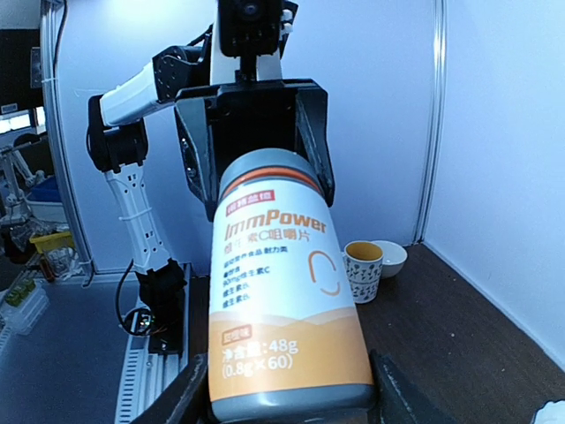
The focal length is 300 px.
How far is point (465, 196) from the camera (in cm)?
72.5
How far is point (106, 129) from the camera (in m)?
0.413
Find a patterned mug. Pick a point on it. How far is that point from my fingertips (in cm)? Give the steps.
Where the fingertips would meet: pixel (291, 370), depth ≈ 9.2 cm
Patterned mug: pixel (356, 252), depth ≈ 66.1 cm
Ahead = object depth - fingertip depth = 66.1 - 9.2 = 56.9 cm
Right of the fingertips ≈ 15.5 cm
Down from the fingertips ≈ 4.1 cm
Total distance = √(ahead² + right² + down²) = √(56.9² + 15.5² + 4.1²) = 59.1 cm
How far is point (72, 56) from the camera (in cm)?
49.8
